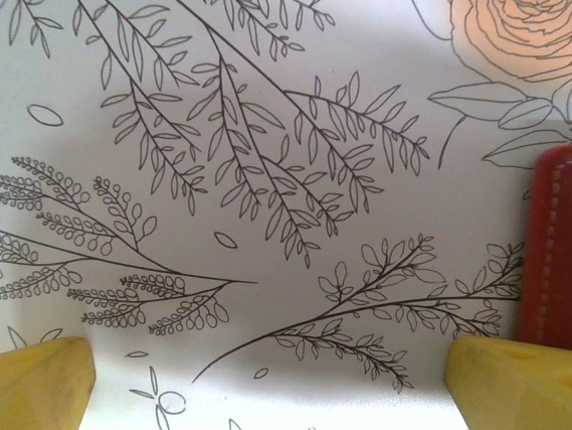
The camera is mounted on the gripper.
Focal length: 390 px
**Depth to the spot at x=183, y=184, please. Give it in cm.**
The spot at x=183, y=184 sits about 8.6 cm away.

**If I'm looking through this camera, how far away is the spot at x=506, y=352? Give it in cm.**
It's roughly 8.0 cm from the lens.

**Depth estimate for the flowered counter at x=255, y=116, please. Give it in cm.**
Its depth is about 8.2 cm.

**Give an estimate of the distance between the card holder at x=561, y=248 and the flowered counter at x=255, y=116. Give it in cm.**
About 7.0 cm.

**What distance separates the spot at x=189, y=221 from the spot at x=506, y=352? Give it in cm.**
Looks like 7.2 cm.

